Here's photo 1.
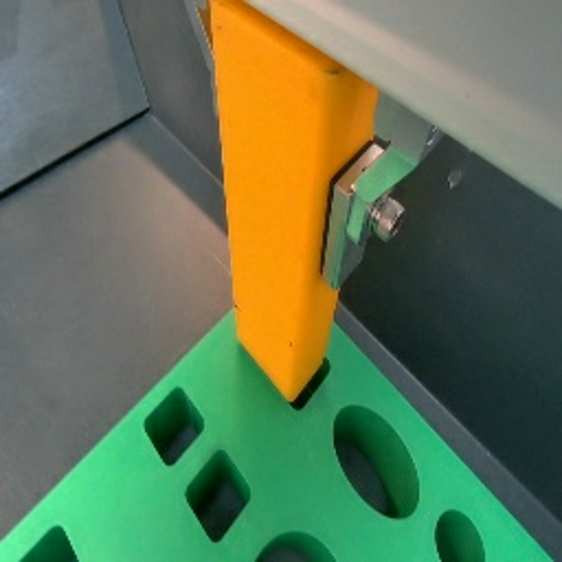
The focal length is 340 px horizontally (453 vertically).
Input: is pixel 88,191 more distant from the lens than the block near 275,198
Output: Yes
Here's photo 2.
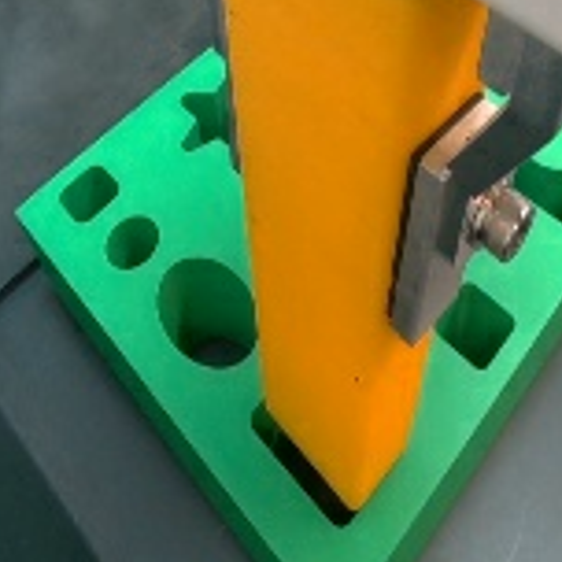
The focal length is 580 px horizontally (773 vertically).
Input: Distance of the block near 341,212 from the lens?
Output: 12.9cm
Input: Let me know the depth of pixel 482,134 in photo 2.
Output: 10.6cm
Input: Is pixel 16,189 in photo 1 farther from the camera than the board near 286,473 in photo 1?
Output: Yes
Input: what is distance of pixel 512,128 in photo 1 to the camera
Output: 6.1cm
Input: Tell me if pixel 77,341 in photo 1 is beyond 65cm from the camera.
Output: No
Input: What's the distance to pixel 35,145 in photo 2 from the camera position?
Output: 35.4cm
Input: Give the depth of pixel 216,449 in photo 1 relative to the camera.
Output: 19.2cm
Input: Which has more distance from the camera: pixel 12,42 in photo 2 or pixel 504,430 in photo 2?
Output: Pixel 12,42 in photo 2
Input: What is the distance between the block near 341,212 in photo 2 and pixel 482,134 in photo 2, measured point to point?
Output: 3.4cm
